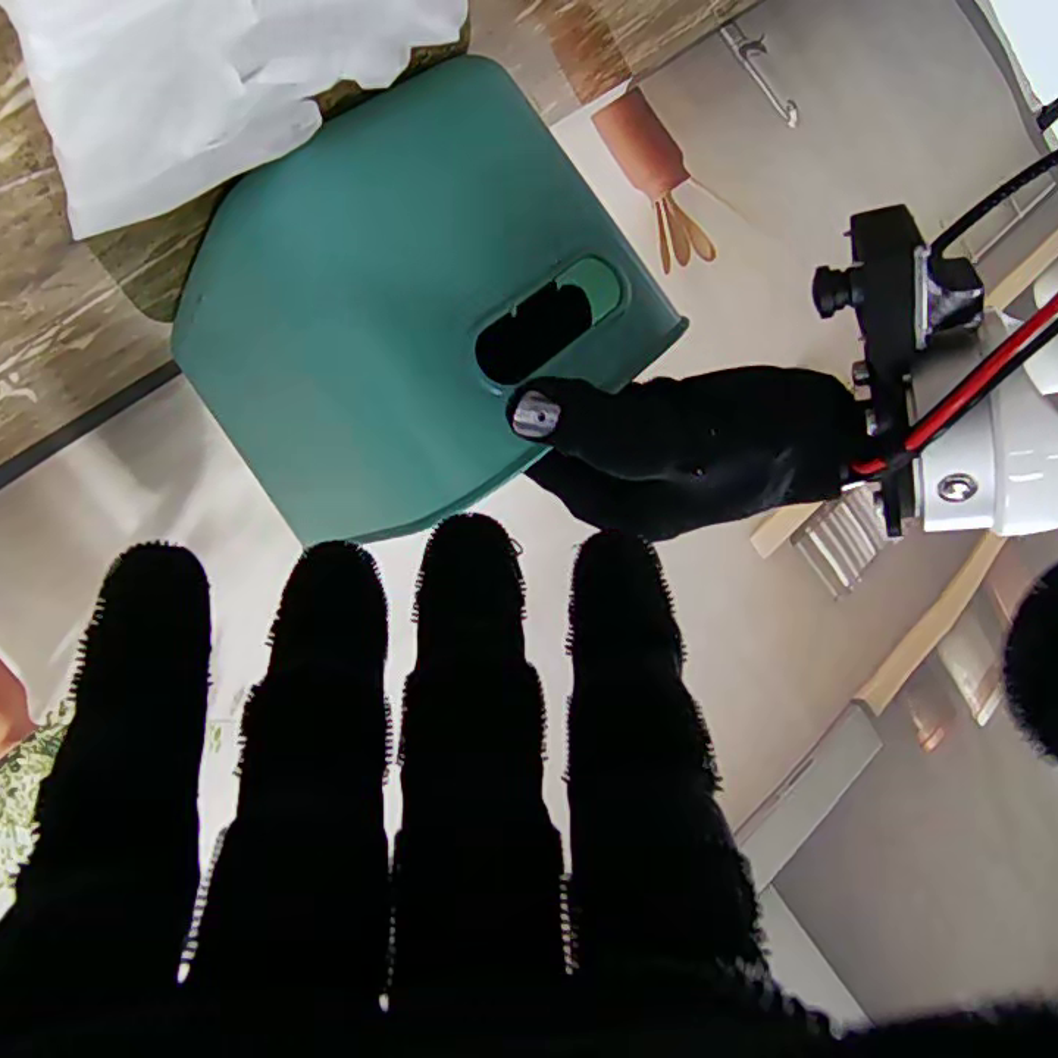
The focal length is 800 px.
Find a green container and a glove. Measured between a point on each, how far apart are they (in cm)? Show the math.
Green container: pixel (381, 244), depth ≈ 29.4 cm
Glove: pixel (688, 453), depth ≈ 27.4 cm
Gap across the image ≈ 13.3 cm
Depth gap = 29.4 - 27.4 = 2.0 cm
Total distance = sqrt(gap across the image^2 + depth gap^2) = sqrt(13.3^2 + 2.0^2) = 13.4 cm
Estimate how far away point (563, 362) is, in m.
0.31
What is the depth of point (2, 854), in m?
0.55
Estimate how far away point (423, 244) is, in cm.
29.8
